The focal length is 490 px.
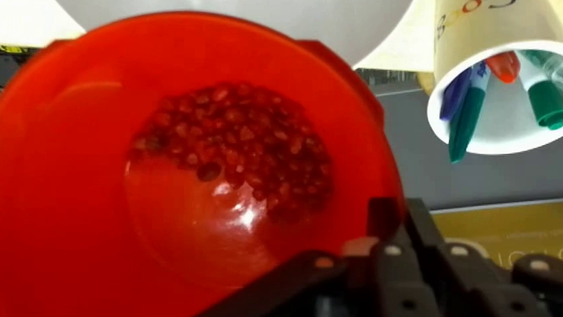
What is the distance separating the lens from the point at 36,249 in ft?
0.606

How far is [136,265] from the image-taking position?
20.8 cm

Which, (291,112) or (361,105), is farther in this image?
(291,112)

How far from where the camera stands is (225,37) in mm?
162

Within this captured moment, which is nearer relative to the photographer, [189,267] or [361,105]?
[361,105]

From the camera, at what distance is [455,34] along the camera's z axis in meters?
0.266

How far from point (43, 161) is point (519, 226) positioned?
98.1 centimetres

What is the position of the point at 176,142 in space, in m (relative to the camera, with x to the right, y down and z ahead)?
(-0.044, -0.007, 0.208)

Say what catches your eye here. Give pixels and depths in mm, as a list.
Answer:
- orange bowl [46,175]: 185 mm

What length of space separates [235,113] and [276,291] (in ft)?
0.348

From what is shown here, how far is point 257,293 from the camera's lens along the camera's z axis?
0.349ft

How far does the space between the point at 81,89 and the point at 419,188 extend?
37.29 inches

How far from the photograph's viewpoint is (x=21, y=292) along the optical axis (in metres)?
0.176

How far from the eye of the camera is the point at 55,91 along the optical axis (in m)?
0.169

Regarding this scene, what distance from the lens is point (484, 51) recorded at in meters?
0.236

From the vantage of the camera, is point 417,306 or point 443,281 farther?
point 443,281

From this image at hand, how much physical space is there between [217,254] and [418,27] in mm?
278

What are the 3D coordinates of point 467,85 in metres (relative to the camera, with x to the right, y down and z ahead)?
(0.102, -0.040, 0.265)
